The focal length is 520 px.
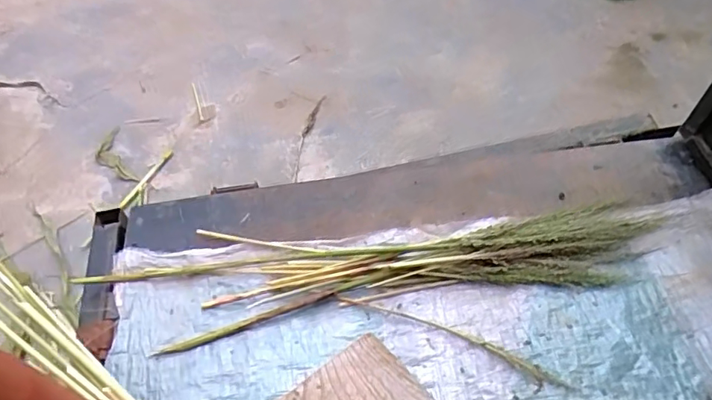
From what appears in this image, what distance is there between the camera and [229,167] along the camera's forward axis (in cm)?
156.1

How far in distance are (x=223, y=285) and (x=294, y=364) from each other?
152mm

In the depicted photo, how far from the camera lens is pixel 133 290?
2.354ft

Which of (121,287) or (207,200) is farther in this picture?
(207,200)

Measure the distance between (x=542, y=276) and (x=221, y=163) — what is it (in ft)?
3.554

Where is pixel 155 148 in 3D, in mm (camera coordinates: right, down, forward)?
(-609, -158, 1586)

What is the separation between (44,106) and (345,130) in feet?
3.343

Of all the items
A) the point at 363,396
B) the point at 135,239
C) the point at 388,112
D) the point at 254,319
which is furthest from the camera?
the point at 388,112

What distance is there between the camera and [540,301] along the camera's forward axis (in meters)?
0.719

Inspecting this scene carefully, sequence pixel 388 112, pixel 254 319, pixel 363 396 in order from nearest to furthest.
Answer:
pixel 363 396 → pixel 254 319 → pixel 388 112

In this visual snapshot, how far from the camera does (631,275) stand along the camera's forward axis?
740 millimetres

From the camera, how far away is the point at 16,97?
1.769 metres

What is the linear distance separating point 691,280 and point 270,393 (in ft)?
1.937

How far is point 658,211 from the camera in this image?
31.15 inches

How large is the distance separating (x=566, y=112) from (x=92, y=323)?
69.64 inches

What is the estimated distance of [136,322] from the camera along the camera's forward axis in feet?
2.269

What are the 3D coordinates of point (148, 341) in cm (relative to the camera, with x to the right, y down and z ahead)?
(-26.9, 18.3, 67.6)

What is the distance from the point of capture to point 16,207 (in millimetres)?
1498

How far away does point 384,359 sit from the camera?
0.634 meters

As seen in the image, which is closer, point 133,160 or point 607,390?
point 607,390

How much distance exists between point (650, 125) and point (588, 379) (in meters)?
0.513

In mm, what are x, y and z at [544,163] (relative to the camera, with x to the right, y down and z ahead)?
(311, -61, 861)

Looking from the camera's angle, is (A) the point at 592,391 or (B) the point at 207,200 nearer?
(A) the point at 592,391
